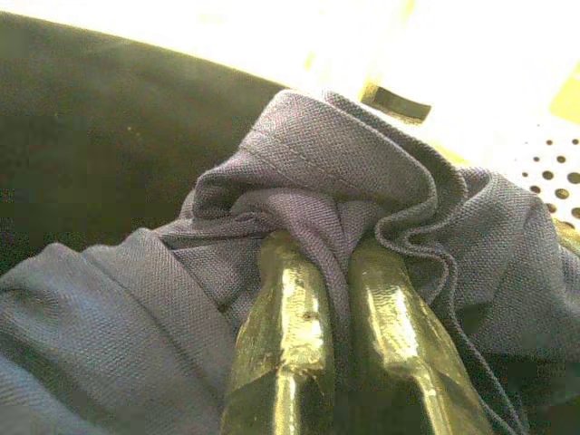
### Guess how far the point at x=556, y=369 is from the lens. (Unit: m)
Approximately 0.090 meters.

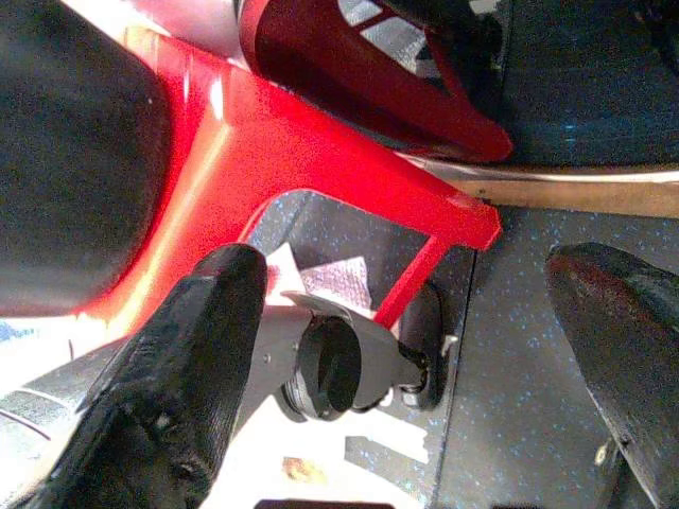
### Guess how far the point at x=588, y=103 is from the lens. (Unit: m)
Approximately 0.518 meters.

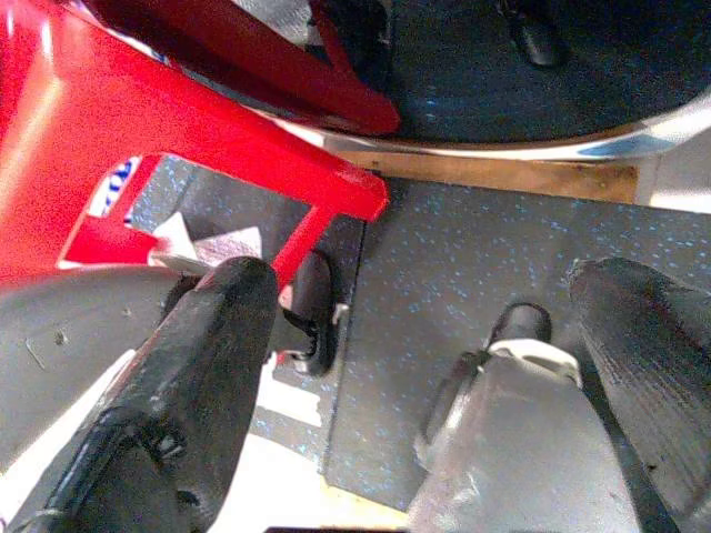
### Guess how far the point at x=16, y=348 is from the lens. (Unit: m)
Approximately 0.213 meters.

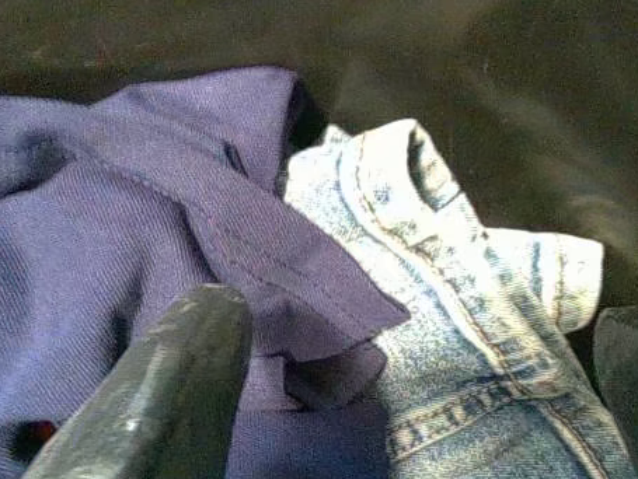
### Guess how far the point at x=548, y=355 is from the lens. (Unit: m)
Approximately 0.129 meters.

